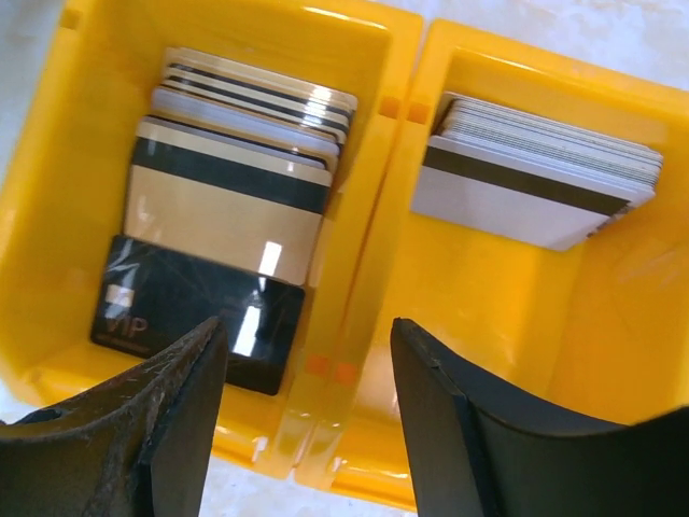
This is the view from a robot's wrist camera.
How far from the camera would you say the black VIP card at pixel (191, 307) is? 21.1 centimetres
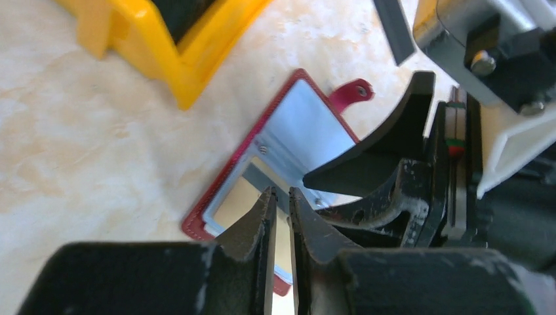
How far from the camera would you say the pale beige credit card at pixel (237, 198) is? 20.5 centimetres
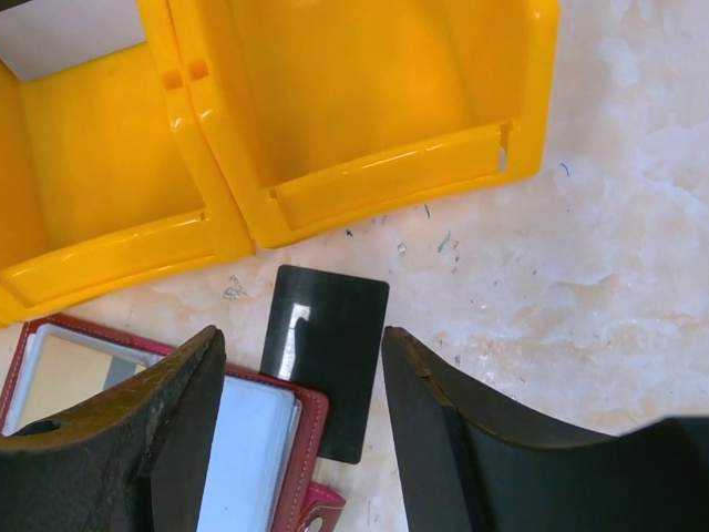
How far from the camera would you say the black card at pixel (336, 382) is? 22.3 centimetres
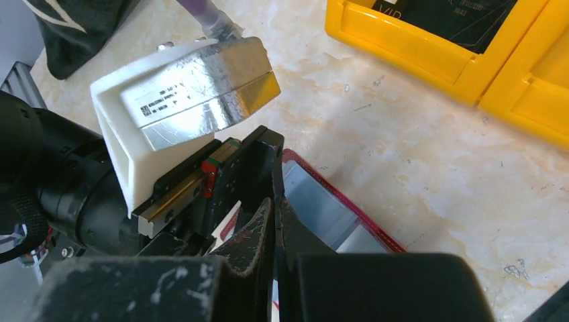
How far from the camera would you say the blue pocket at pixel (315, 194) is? 22.4 centimetres
